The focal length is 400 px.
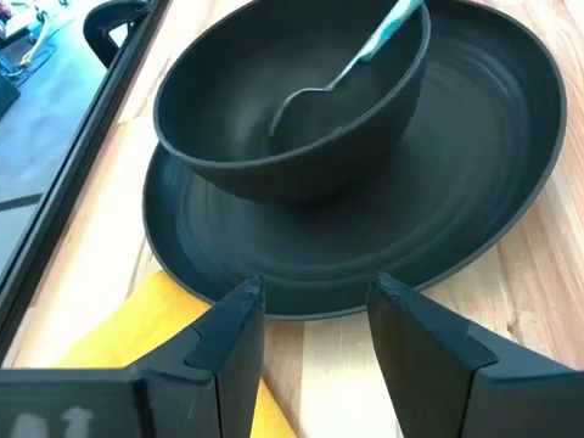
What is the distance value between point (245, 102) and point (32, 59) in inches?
140.80

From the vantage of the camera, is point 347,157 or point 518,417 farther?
point 347,157

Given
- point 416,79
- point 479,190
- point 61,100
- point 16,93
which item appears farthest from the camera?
point 16,93

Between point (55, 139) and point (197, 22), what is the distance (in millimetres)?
2094

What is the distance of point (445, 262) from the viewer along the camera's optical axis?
17.2 cm

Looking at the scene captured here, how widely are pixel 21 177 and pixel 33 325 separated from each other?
86.36 inches

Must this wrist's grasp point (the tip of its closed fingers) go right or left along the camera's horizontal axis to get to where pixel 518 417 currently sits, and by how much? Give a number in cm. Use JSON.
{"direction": "right", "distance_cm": 2.2}

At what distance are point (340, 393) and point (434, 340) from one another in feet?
0.409

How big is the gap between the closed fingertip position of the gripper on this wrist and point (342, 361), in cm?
9.2

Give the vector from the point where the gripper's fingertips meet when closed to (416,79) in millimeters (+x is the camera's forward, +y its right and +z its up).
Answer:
(62, 47, 80)

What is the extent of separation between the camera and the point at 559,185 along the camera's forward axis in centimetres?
19.8

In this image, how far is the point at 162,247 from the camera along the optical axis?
231 mm

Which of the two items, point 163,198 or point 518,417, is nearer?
point 518,417

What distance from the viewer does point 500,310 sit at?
175 mm

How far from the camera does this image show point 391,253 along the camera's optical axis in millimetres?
200

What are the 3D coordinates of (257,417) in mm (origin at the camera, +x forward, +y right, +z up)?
(168, -15, -86)

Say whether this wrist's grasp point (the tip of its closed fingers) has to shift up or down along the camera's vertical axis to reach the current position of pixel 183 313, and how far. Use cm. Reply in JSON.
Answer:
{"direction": "down", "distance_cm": 3.2}

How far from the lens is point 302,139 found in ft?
0.834

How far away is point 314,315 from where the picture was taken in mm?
168

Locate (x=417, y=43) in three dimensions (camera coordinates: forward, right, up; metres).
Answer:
(0.191, 0.060, 0.084)

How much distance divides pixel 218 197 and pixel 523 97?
0.185 metres

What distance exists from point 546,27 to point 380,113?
7.08 inches

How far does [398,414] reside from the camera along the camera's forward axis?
8.6 cm

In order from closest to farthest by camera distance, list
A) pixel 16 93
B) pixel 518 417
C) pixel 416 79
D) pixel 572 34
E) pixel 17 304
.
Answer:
pixel 518 417
pixel 416 79
pixel 572 34
pixel 17 304
pixel 16 93

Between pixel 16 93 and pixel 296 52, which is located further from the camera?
pixel 16 93

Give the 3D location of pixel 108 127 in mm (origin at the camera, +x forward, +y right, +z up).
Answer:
(391, -185, 93)

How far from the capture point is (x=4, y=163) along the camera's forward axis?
2.208 metres
